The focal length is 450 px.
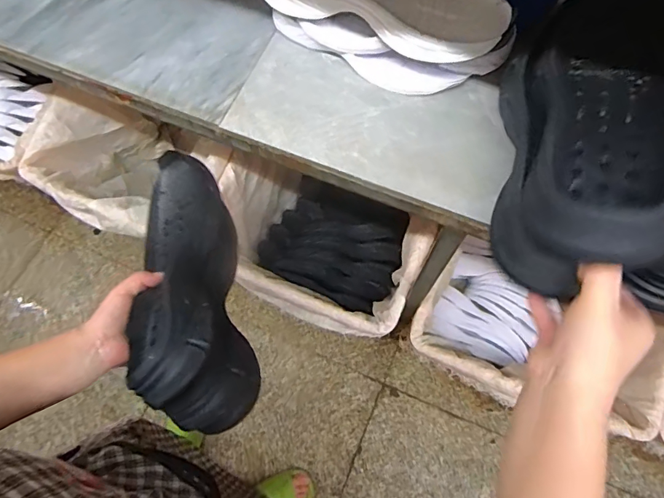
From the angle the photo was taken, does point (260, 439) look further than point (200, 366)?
Yes

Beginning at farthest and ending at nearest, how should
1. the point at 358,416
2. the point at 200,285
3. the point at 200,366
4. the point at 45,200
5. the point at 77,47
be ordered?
the point at 45,200, the point at 358,416, the point at 77,47, the point at 200,285, the point at 200,366

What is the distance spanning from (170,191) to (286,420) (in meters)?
0.94

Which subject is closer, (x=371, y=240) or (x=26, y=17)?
(x=26, y=17)

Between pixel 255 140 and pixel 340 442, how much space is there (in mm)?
1007

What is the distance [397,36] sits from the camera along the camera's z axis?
0.52 m

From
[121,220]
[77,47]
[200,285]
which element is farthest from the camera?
[121,220]

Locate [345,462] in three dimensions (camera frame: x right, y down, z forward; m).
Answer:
(0.039, 0.600, 1.258)

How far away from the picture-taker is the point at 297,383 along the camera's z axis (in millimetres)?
1349

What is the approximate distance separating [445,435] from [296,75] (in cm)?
108.7

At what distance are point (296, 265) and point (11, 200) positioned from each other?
4.029 feet

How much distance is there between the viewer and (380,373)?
133.2 cm

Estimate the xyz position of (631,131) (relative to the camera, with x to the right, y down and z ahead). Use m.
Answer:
(0.229, -0.090, 0.343)

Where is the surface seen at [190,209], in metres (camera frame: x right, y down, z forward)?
(-0.172, -0.047, 0.543)

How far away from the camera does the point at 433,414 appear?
51.08 inches

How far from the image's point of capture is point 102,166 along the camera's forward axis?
3.976 ft

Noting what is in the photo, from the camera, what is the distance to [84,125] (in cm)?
112.7

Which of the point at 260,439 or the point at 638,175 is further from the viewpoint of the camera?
the point at 260,439

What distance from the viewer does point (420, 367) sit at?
1.33 metres

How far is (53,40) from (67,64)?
0.166 ft

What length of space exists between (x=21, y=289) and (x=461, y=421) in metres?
1.47

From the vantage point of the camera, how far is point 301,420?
131.0 centimetres

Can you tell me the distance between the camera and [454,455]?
1.26m
